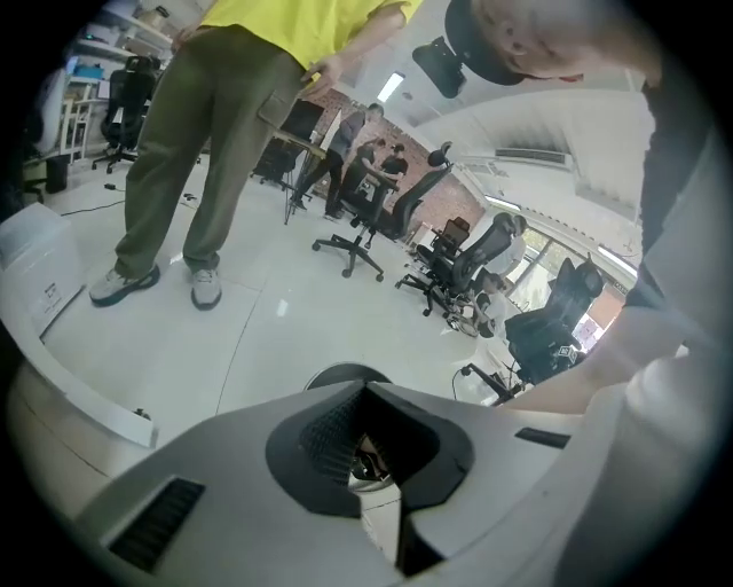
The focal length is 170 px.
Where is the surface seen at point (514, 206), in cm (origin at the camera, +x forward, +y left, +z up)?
(312.4, -355.5, 202.3)

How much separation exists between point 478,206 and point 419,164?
2.31 metres

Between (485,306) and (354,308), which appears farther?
(485,306)

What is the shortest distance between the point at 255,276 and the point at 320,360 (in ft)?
1.72

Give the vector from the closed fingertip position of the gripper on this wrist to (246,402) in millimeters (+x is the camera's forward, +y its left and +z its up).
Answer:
(269, 338, -257)

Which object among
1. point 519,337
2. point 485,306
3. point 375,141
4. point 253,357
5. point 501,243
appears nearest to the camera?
point 253,357

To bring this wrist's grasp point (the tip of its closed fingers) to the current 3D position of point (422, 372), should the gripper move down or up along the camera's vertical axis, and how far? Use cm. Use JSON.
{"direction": "down", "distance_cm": 38.1}

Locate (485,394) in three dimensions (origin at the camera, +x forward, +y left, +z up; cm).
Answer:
(97.6, -84.5, -73.0)

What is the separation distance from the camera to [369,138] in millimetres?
3149

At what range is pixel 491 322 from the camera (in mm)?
1608

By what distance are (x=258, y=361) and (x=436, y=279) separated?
1.53 metres

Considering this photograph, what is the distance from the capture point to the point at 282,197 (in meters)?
2.18

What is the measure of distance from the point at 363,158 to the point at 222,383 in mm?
3194

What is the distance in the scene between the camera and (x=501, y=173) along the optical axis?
8.578 feet

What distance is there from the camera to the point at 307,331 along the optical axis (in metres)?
0.70

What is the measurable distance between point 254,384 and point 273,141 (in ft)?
12.02

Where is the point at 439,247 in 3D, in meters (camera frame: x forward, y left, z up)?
(1.482, -0.672, 0.408)

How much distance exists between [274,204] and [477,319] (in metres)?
2.65

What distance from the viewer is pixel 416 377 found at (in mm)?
812

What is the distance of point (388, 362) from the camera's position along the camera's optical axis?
31.54 inches

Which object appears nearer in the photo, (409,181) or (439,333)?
(439,333)

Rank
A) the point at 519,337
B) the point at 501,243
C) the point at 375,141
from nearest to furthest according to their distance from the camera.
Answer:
the point at 519,337 < the point at 501,243 < the point at 375,141

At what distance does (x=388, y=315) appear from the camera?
3.783 ft

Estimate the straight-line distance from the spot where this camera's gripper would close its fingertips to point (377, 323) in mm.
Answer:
913

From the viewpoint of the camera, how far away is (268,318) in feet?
2.12

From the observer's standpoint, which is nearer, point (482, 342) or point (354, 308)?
point (354, 308)

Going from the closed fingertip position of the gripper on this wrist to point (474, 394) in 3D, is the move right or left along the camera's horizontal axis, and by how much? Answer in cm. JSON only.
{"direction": "right", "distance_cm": 70.3}
